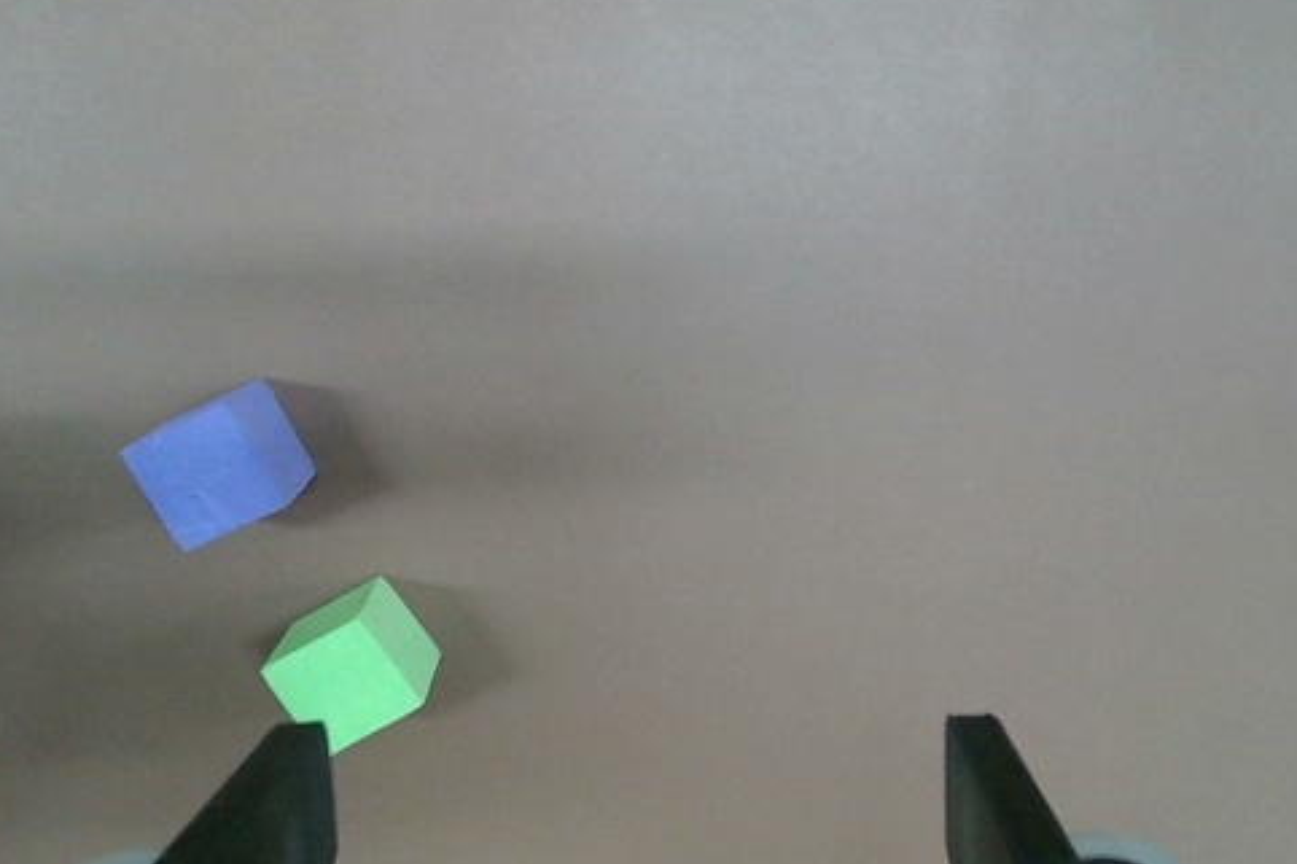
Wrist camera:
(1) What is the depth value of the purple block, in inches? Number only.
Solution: 20
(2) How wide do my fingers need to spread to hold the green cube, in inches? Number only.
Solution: 3
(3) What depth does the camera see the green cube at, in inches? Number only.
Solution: 21
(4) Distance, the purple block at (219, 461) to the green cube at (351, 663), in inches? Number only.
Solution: 5
